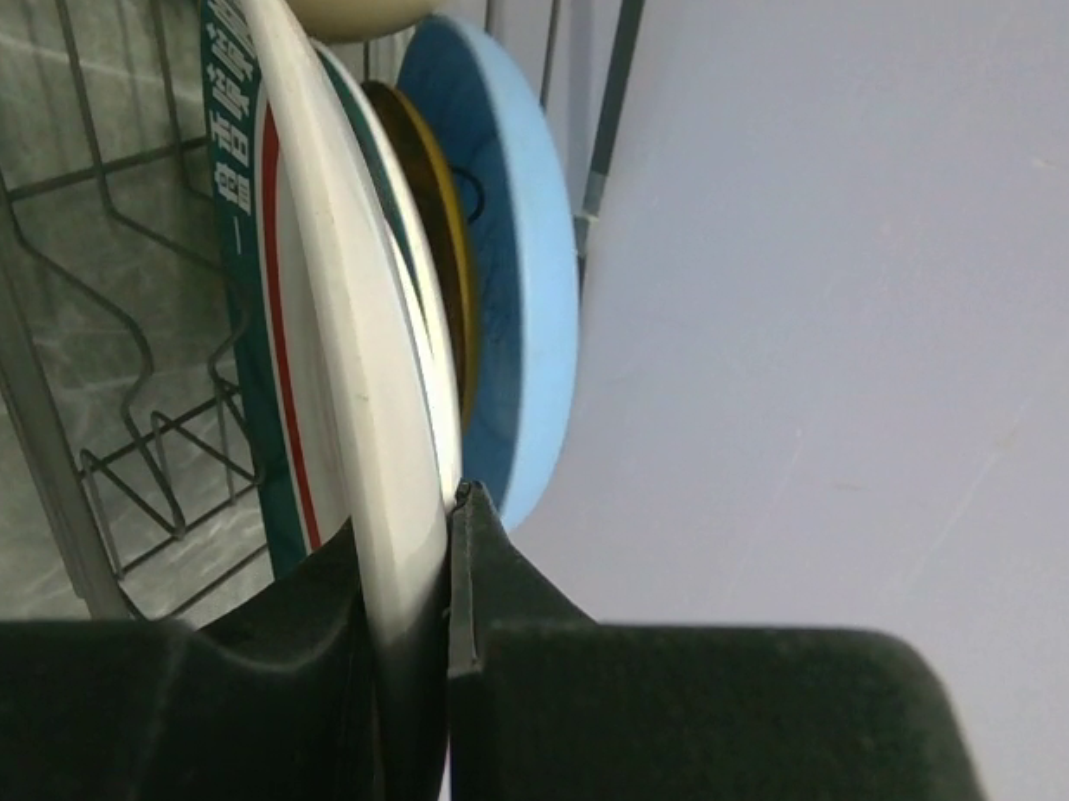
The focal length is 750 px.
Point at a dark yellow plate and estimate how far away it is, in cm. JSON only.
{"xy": [412, 140], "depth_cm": 24.3}
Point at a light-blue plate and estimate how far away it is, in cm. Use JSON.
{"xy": [464, 83], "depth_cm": 22.7}
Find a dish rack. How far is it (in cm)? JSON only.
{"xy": [82, 473], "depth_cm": 30.5}
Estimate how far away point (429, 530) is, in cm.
10.4
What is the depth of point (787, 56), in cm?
28.6
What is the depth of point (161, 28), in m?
0.254
